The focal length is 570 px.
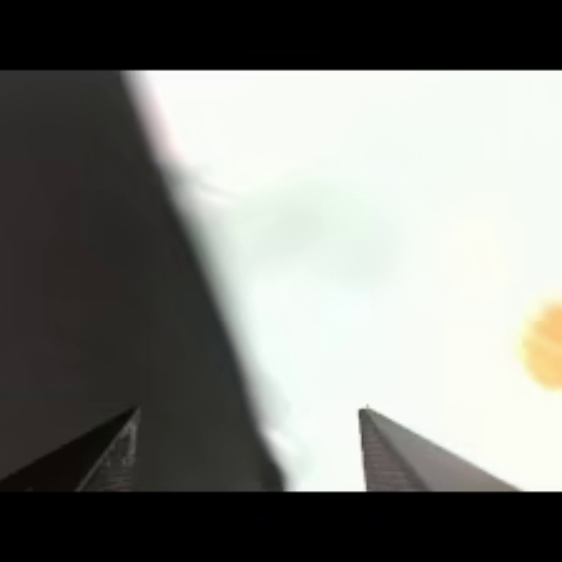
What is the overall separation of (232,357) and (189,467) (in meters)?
0.082

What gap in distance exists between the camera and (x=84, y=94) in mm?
279

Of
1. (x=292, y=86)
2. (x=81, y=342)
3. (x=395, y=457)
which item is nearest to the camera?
(x=395, y=457)

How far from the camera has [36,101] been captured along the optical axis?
0.964ft

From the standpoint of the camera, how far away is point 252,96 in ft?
0.768

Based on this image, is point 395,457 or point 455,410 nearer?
point 395,457

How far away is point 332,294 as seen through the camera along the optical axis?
0.241 metres

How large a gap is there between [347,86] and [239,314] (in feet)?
0.359

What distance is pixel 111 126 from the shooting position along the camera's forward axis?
0.908 ft

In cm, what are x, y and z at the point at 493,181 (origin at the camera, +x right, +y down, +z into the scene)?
(8.5, -4.5, 19.7)

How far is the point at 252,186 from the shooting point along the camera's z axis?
0.806ft

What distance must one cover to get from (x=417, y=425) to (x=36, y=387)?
0.708 ft

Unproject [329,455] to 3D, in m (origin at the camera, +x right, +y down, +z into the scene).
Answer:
(0.040, 0.067, 0.268)

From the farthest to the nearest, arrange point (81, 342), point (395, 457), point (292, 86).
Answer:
point (81, 342), point (292, 86), point (395, 457)

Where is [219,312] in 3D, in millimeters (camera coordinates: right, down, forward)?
(-12, 0, 277)

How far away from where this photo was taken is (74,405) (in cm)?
33.7

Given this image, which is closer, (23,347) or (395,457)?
(395,457)

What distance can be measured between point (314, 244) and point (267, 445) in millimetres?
109

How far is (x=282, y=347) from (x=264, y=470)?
7.3 centimetres

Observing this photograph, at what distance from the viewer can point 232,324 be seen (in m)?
0.276

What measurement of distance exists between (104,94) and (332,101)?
11.7 centimetres

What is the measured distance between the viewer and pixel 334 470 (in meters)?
0.271

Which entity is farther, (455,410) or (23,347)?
(23,347)
